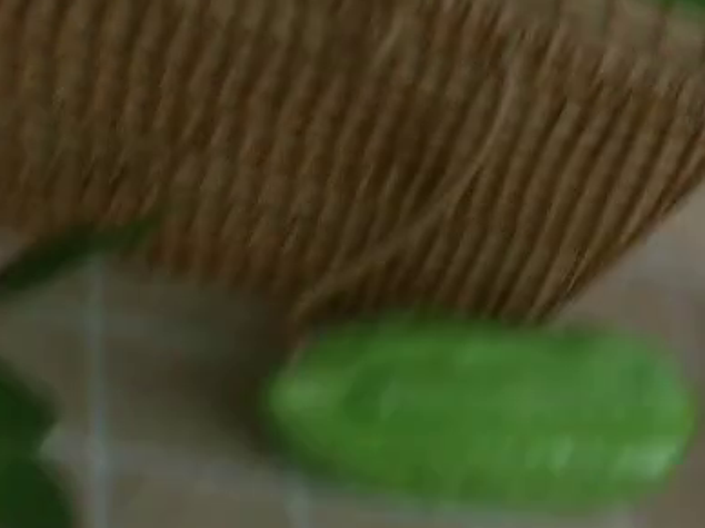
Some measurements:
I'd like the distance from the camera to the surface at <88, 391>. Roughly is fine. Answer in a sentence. The surface at <88, 391> is at a depth of 41 centimetres.
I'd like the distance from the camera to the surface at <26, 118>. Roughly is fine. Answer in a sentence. The surface at <26, 118> is at a depth of 38 centimetres.
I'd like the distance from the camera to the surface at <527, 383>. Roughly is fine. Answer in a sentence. The surface at <527, 383> is at a depth of 42 centimetres.
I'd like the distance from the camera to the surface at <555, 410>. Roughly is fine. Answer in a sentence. The surface at <555, 410> is at a depth of 42 centimetres.
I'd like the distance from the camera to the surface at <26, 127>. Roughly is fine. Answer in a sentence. The surface at <26, 127> is at a depth of 38 centimetres.
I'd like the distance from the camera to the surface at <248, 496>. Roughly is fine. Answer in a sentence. The surface at <248, 496> is at a depth of 42 centimetres.
